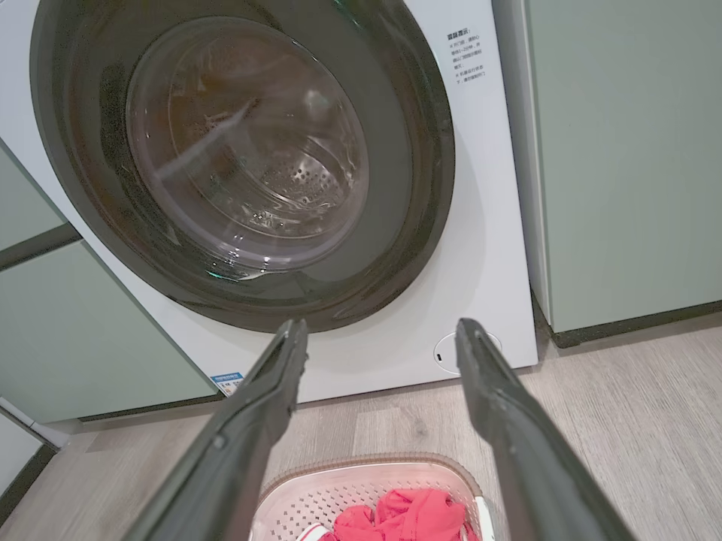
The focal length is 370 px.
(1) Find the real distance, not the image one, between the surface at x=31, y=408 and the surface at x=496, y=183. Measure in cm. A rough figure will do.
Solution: It comes to 116 cm.
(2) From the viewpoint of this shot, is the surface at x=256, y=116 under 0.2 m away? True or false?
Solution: False.
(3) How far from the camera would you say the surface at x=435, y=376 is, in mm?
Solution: Its depth is about 665 mm.
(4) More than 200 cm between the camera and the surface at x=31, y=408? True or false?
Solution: False.
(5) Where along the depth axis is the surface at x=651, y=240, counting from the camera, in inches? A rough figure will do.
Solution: 19 in.
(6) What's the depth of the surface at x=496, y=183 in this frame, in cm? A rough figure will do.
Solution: It's 45 cm away.
